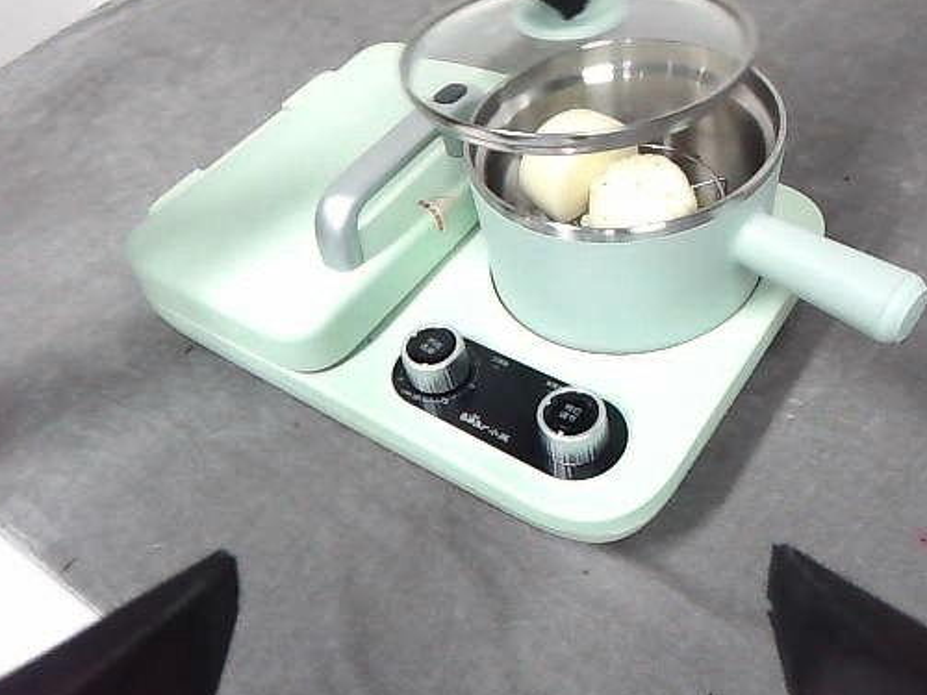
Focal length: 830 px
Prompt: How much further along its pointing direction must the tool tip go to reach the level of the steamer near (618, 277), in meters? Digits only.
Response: 0.272

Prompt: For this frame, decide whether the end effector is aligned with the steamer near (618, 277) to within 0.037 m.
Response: No.

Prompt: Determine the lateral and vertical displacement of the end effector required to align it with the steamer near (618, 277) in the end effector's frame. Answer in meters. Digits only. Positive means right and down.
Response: [0.053, 0.025]

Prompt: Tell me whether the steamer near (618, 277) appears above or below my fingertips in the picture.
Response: Above.

